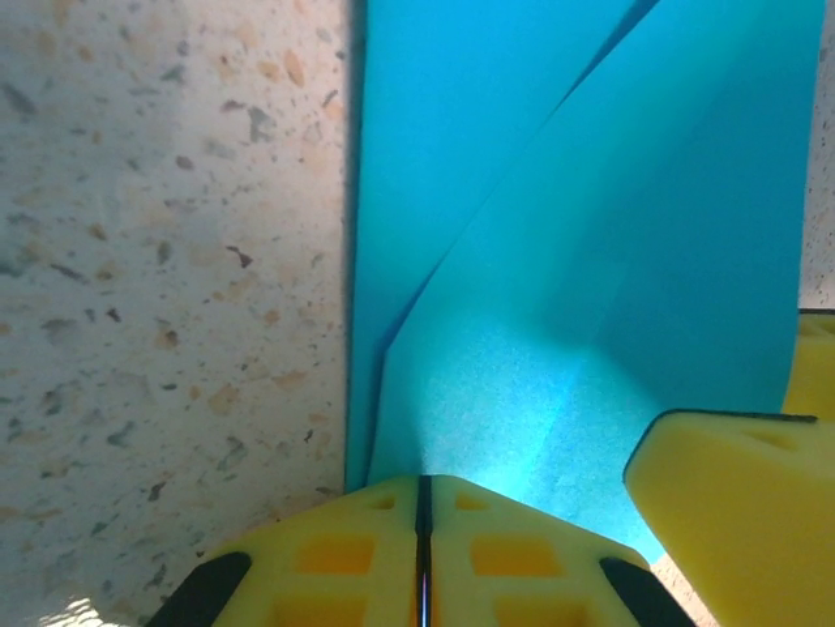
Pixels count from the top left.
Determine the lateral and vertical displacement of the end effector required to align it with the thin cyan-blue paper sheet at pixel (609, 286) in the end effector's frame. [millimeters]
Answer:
Right 36 millimetres; up 32 millimetres
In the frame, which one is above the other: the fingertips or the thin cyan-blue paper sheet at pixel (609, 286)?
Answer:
The thin cyan-blue paper sheet at pixel (609, 286)
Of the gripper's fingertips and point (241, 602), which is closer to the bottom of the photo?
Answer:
Point (241, 602)
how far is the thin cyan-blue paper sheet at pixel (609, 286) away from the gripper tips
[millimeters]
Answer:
Around 54 millimetres
